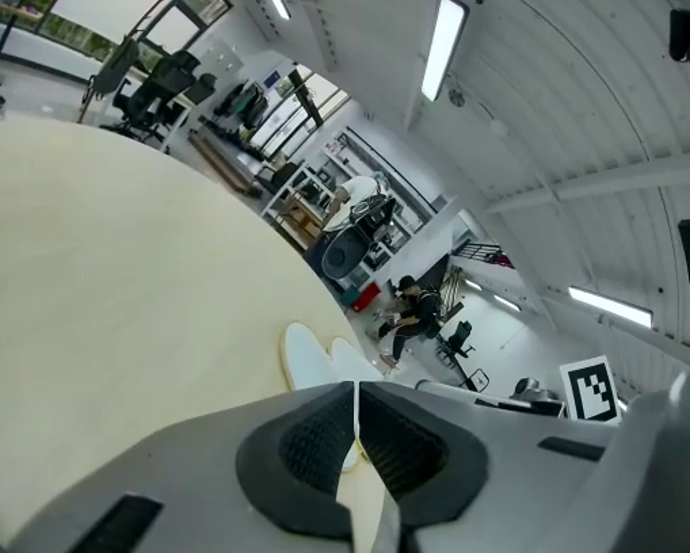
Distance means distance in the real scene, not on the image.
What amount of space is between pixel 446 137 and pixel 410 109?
2.313ft

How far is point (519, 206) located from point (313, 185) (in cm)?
305.6

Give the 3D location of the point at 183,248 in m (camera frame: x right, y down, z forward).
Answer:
(-0.295, -0.052, 0.324)

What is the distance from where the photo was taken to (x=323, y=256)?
163.9 cm

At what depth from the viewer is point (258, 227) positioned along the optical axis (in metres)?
0.67

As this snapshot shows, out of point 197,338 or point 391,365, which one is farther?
point 391,365

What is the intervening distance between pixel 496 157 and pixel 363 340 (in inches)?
115.81

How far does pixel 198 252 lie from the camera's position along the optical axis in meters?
0.35

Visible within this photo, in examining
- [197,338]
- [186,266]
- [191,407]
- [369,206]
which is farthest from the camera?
[369,206]

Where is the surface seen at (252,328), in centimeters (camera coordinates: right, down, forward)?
(-15.6, 8.7, 32.7)

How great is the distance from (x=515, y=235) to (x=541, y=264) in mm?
716

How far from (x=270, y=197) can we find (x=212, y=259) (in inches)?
157.16

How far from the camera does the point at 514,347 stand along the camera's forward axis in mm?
3998

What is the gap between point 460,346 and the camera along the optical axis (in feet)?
15.23

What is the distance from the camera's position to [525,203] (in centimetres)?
199.2

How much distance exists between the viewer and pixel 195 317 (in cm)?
25.3

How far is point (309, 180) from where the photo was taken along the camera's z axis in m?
3.21

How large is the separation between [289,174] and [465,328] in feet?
17.11

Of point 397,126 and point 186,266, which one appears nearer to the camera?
point 186,266

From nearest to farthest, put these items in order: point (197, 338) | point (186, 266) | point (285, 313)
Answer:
point (197, 338) < point (186, 266) < point (285, 313)

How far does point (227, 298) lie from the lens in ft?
1.09

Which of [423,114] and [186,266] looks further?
[423,114]

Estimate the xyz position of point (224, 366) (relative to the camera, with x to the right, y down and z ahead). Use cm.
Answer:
(-15.7, 11.6, 23.4)
